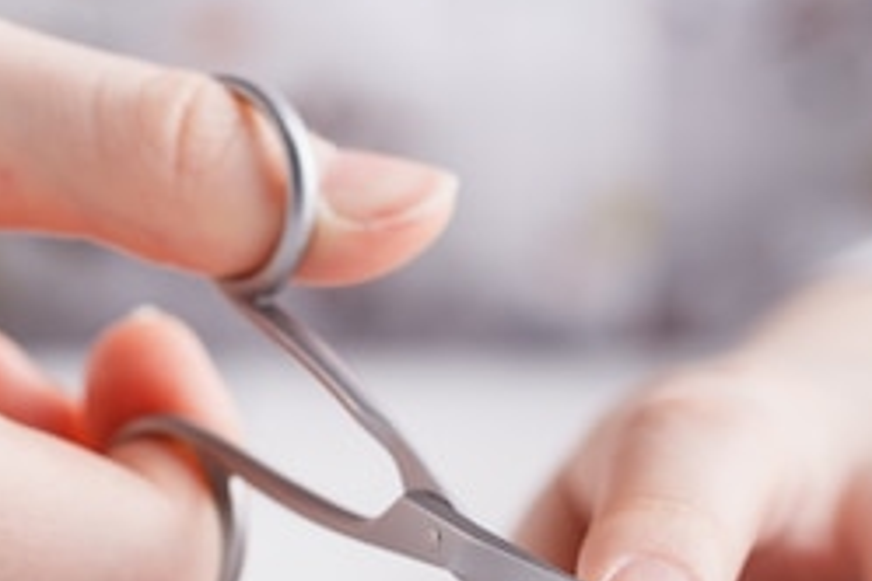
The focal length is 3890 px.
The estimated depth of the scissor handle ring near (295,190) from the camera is 437 mm.
